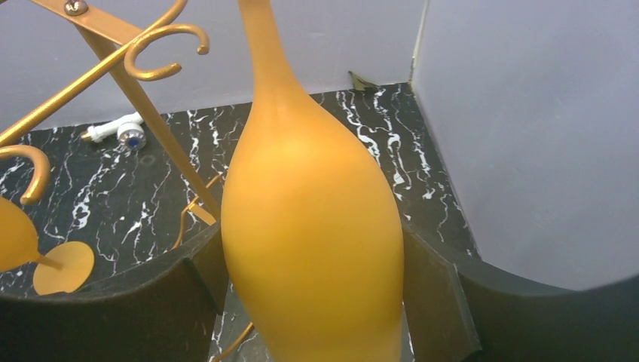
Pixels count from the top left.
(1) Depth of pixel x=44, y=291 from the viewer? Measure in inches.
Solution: 16.1 in
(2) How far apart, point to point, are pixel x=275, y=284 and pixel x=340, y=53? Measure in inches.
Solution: 19.4 in
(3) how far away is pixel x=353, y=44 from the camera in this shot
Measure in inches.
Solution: 20.4 in
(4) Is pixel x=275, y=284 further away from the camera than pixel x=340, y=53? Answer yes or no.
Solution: no
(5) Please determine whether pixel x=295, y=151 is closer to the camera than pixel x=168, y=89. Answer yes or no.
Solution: yes
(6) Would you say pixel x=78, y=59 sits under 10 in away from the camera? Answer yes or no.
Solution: no
